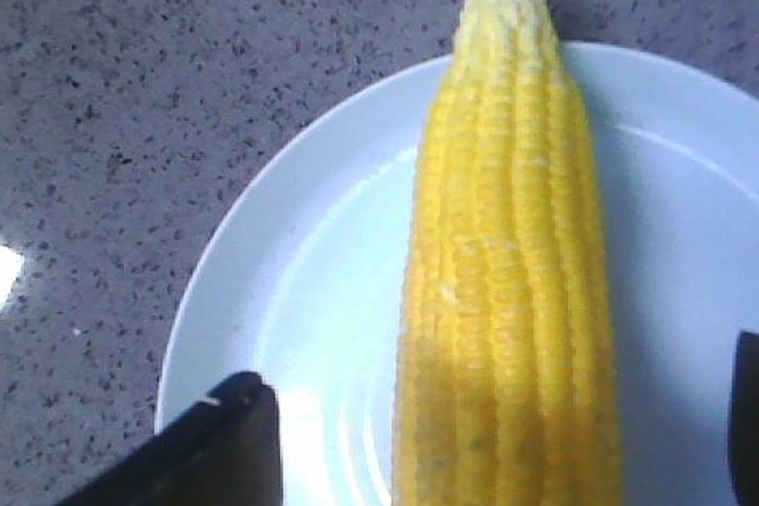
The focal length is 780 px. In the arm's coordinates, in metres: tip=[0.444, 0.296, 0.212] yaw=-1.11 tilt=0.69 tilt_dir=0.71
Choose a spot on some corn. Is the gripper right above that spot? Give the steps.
Corn: pixel (508, 325)
Going straight down, the gripper lands at: (556, 432)
Gap right in the image ≈ -0.009 m
Gap up in the image ≈ 0.021 m
Image right, in the arm's axes = (cos(yaw), sin(yaw)) = (cos(-1.11), sin(-1.11)) = (0.445, -0.896)
Image up, in the arm's axes = (-sin(yaw), cos(yaw)) = (0.896, 0.445)
Move = gap right × image right + gap up × image up = -0.009 × (0.445, -0.896) + 0.021 × (0.896, 0.445) = (0.015, 0.017) m
Goal = tip + move = (0.444, 0.296) + (0.015, 0.017) = (0.459, 0.313) m
Distance to move = √(0.015² + 0.017²) = 0.023 m
Lined up (within 0.02 m)? 0.023 ≥ 0.02, so no
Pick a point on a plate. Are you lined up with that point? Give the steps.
Plate: pixel (739, 212)
Going straight down, the gripper lands at: (556, 432)
Gap right in the image ≈ 0.042 m
Gap up in the image ≈ 0.054 m
Image right, in the arm's axes = (cos(yaw), sin(yaw)) = (cos(-1.11), sin(-1.11)) = (0.445, -0.896)
Image up, in the arm's axes = (-sin(yaw), cos(yaw)) = (0.896, 0.445)
Move = gap right × image right + gap up × image up = 0.042 × (0.445, -0.896) + 0.054 × (0.896, 0.445) = (0.067, -0.014) m
Goal = tip + move = (0.444, 0.296) + (0.067, -0.014) = (0.511, 0.282) m
Distance to move = √(0.067² + (-0.014)²) = 0.068 m
Lined up (within 0.02 m)? 0.068 ≥ 0.02, so no
